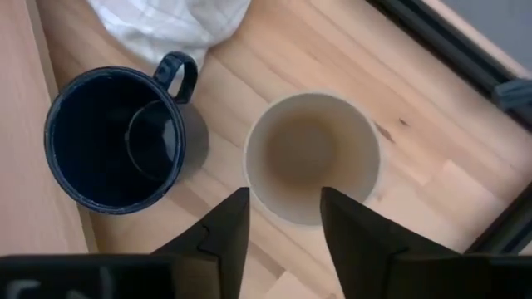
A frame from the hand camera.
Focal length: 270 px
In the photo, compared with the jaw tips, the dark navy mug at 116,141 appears higher.
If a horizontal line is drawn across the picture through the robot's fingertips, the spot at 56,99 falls above it.
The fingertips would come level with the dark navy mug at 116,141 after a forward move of 14.2cm.
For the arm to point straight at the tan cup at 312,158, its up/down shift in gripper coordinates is 4.3cm down.
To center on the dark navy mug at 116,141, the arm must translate left.
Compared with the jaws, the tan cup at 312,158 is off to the right.
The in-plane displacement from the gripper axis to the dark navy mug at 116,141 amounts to 14.9cm left and 2.5cm down.
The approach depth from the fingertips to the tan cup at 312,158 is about 14.6cm.
